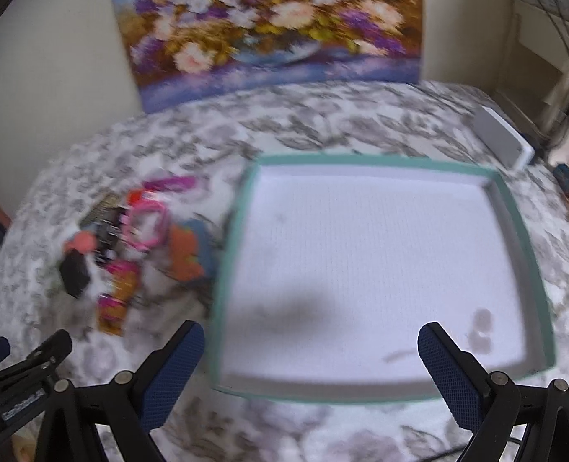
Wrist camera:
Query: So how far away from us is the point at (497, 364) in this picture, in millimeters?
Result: roughly 142mm
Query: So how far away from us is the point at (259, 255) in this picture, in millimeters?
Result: roughly 240mm
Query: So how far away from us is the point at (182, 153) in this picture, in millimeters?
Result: roughly 360mm
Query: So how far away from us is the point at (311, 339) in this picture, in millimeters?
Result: roughly 190mm
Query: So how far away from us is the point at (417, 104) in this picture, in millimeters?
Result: roughly 362mm
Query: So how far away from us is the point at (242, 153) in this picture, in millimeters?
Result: roughly 335mm
